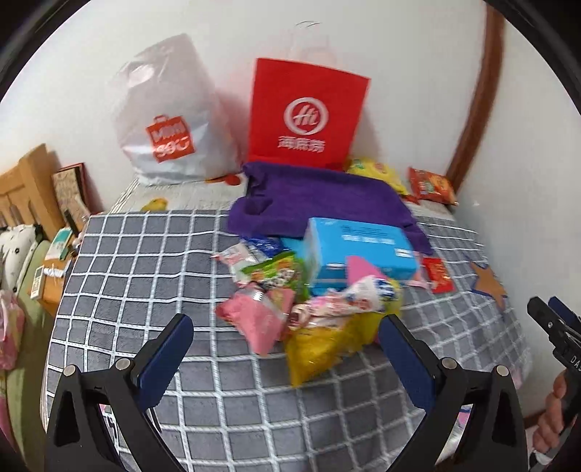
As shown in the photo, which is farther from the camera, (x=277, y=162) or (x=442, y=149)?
(x=442, y=149)

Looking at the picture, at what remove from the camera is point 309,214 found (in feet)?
1.328

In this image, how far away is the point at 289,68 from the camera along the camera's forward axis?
0.313 meters

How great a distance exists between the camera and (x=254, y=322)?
0.198 metres

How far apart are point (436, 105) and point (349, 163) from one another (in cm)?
37.7

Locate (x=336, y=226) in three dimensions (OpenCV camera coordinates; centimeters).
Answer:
(6.9, -3.6, 30.2)

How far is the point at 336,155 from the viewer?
0.458m

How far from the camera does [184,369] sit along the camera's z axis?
0.634 ft

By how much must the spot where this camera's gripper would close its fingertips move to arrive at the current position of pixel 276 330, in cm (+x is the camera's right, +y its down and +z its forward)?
(-0.9, 4.1, 7.5)

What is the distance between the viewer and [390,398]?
0.648 feet

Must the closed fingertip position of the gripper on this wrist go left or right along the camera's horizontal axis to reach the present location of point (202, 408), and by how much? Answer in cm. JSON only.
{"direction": "left", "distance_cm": 8.4}

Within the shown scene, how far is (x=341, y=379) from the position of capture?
0.686 feet

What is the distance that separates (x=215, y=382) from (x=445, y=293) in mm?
382

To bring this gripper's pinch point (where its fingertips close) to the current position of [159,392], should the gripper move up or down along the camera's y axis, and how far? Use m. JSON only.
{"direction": "down", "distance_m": 0.020}

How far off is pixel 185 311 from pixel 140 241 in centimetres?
15.2

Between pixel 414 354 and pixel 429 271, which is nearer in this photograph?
pixel 414 354

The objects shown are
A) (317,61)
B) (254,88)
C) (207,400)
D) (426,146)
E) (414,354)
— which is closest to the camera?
(414,354)

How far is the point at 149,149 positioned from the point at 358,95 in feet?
1.423

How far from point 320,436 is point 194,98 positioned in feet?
1.686

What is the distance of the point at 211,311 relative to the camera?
25.0 centimetres

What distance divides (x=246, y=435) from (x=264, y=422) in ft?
0.080

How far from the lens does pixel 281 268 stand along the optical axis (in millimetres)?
252

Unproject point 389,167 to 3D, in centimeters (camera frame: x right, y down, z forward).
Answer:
(29.6, -24.6, 56.4)

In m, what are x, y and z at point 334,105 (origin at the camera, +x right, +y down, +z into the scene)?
(0.098, -0.296, 0.372)

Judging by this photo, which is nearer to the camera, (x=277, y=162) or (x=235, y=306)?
(x=235, y=306)

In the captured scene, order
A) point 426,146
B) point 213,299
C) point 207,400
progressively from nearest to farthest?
point 207,400
point 213,299
point 426,146

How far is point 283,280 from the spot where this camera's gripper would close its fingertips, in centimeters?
12.2
